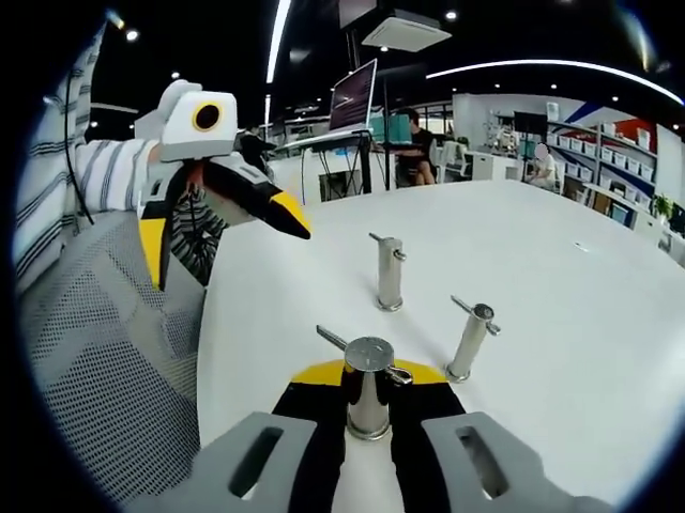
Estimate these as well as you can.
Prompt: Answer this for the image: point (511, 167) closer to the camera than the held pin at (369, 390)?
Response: No

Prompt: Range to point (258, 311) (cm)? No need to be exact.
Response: 21

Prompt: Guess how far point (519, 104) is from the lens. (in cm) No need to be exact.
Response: 331

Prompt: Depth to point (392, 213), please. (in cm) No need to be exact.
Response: 44

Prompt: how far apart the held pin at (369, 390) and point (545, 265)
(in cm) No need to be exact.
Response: 31

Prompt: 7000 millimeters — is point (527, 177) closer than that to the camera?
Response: Yes

